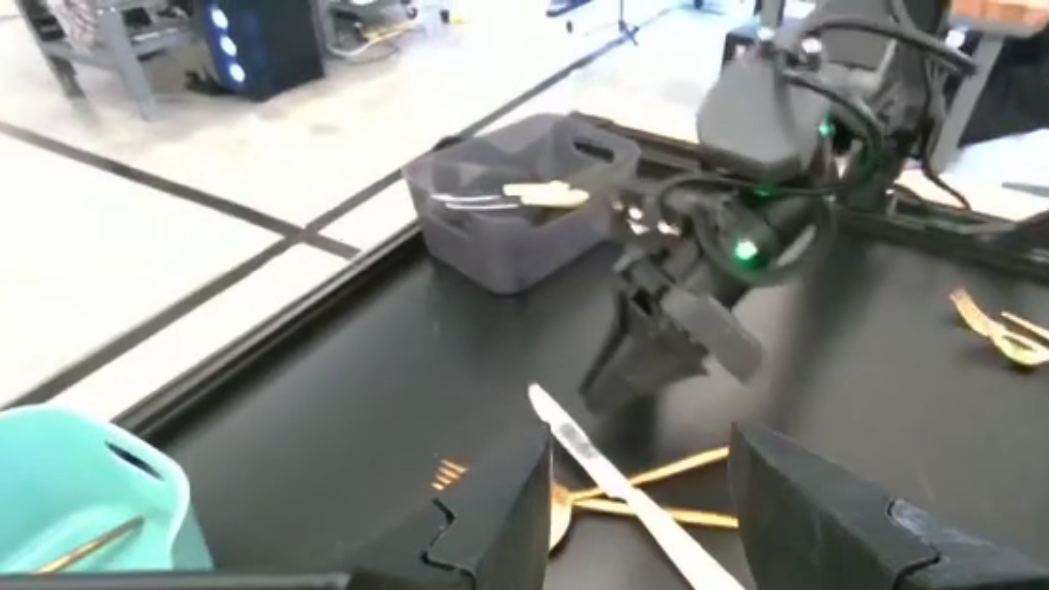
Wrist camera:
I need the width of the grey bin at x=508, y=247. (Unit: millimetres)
Best guess: 206 mm.
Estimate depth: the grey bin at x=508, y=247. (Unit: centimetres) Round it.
The grey bin at x=508, y=247 sits about 50 cm away.
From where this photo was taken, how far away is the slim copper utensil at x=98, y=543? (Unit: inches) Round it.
The depth is 13 in.
